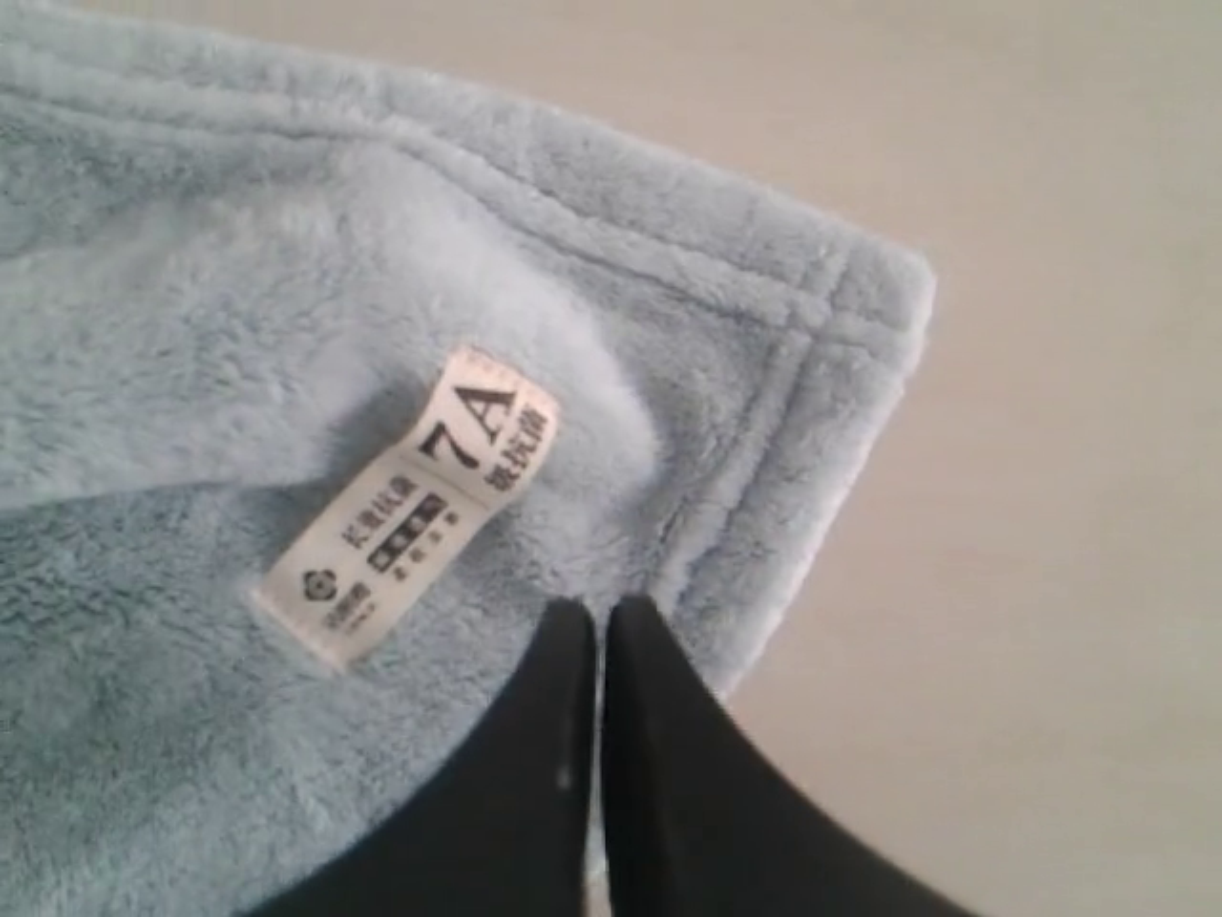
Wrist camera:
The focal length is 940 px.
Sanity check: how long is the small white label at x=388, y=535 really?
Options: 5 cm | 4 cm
5 cm
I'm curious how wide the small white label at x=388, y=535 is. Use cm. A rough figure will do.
2 cm
